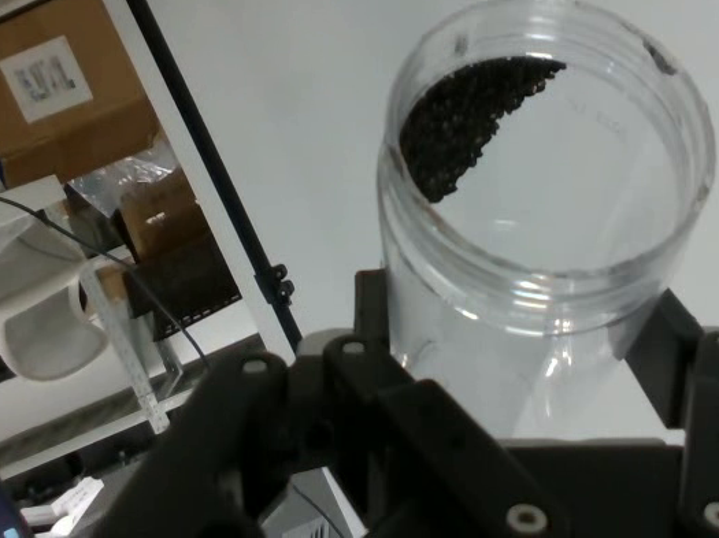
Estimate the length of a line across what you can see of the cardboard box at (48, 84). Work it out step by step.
Actual size ≈ 23.8 cm
Opposite edges: (17, 15), (89, 172)
Size in the image = √((89 - 17)² + (172 - 15)²) = 173 px
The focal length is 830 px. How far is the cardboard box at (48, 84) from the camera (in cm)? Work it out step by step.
Depth = focal length · actual size / size in the image = 830 · 23.8 / 173 = 114.2 cm
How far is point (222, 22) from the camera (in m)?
1.010
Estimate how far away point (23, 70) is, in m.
1.185
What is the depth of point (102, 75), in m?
1.187
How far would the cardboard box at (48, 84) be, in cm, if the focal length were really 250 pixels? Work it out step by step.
Depth = focal length · actual size / size in the image = 250 · 23.8 / 173 = 34.4 cm
